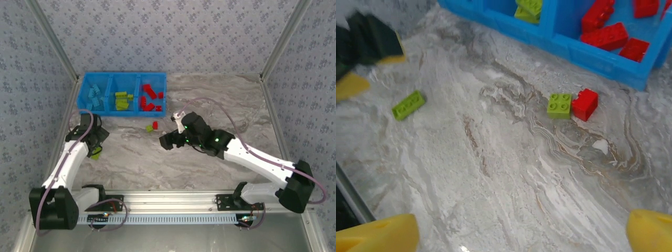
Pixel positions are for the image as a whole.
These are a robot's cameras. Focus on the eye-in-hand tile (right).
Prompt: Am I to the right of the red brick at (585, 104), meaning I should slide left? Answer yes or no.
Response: no

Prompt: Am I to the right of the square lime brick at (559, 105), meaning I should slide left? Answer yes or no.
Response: no

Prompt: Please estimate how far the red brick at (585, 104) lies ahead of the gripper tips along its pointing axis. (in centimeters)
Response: About 21.5 cm along the axis.

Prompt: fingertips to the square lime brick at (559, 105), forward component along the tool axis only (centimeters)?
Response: Around 23.6 cm to go.

